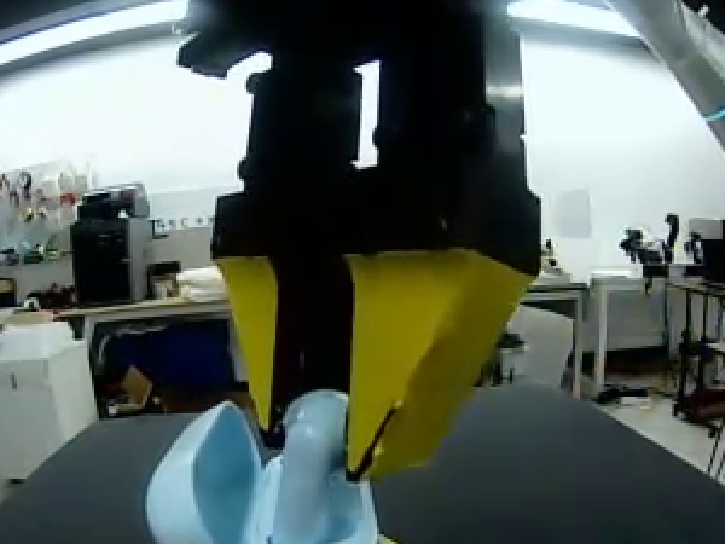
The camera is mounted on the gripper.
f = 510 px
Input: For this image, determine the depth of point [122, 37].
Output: 2.97 meters.
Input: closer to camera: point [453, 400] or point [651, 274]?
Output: Point [453, 400].
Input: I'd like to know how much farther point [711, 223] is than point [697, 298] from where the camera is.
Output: 0.43 meters.
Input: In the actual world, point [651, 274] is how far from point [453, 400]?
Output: 3.12 meters.
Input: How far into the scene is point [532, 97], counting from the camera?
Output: 3.18 meters.
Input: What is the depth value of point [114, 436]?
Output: 0.58 meters.
